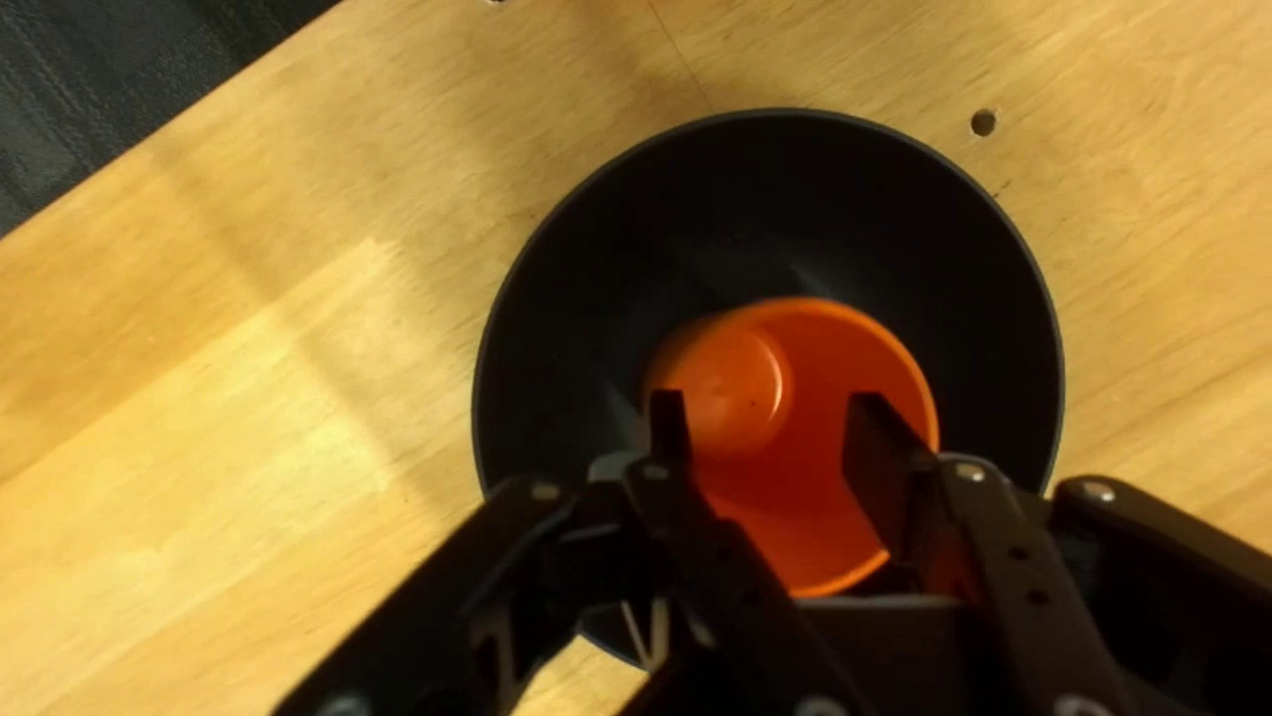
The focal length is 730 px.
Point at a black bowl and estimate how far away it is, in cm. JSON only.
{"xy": [770, 202], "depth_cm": 25.3}
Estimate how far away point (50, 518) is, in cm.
27.6
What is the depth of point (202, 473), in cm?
27.5
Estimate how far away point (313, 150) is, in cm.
25.6
